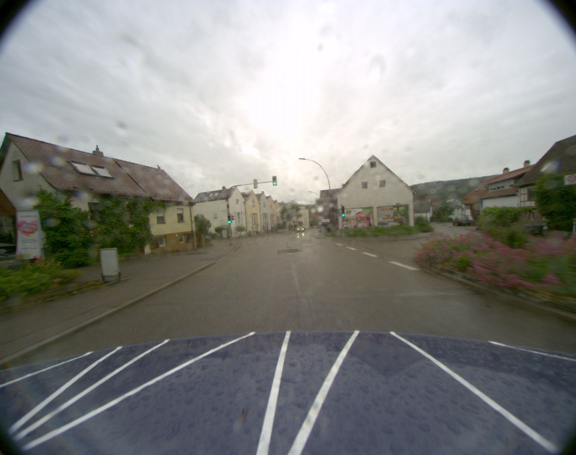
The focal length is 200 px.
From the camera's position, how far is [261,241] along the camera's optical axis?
24518mm

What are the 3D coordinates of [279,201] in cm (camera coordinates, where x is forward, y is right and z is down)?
(6529, -326, -903)

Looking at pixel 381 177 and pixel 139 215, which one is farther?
pixel 381 177

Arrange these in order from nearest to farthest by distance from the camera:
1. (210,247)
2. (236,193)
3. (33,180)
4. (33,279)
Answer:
(33,279) < (33,180) < (210,247) < (236,193)

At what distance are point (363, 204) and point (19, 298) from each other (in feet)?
84.3

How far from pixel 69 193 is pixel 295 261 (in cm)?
1221

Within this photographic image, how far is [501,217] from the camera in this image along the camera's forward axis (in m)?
21.8

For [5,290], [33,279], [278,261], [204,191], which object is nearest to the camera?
[5,290]

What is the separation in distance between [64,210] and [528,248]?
61.6ft

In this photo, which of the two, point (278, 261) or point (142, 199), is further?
point (142, 199)

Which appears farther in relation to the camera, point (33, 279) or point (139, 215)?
point (139, 215)

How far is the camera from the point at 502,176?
32.4 meters

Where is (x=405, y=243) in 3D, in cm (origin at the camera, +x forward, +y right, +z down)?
(1461, 842, 101)

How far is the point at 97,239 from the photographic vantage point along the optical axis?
11.3 m

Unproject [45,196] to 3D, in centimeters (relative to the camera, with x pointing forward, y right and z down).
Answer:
(1062, -1281, -174)

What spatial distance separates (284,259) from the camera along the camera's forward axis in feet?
33.4

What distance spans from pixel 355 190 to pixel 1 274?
25.6 meters

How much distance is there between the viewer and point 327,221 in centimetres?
3648

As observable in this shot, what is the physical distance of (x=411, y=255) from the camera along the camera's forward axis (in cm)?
968

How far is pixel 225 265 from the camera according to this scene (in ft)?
32.6

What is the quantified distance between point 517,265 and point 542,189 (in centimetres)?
1762

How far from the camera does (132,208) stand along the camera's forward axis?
13815 millimetres

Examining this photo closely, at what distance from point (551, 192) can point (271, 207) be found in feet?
159
